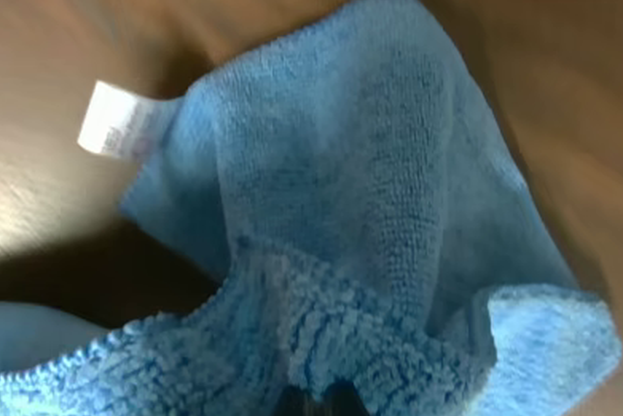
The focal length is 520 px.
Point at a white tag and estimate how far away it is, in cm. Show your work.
Position in the image: (112, 120)
Edges: (86, 114), (163, 133)
Size in the image = sqrt((163 - 86)^2 + (133 - 114)^2) = 79 px
Real size ≈ 2.6 cm
Distance = focal length * real size / size in the image = 520 * 2.6 / 79 = 17.1 cm
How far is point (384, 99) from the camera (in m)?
0.16
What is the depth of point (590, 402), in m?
0.24
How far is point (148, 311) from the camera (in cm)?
19.8
